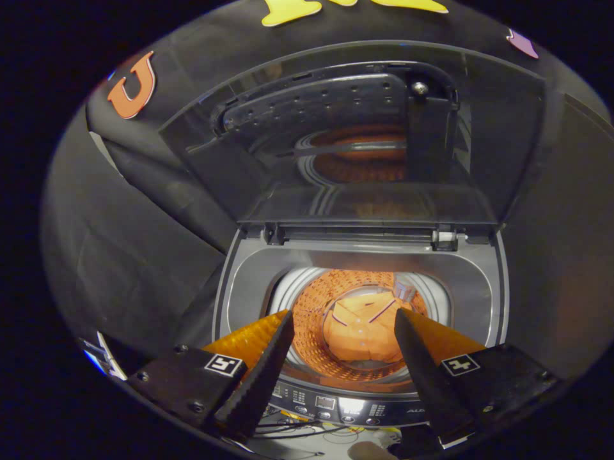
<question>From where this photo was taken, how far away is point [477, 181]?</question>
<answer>130 mm</answer>
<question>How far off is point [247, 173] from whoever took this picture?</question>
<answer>201 mm</answer>
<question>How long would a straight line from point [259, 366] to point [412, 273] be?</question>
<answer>247 mm</answer>
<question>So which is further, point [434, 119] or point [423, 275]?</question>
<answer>point [423, 275]</answer>
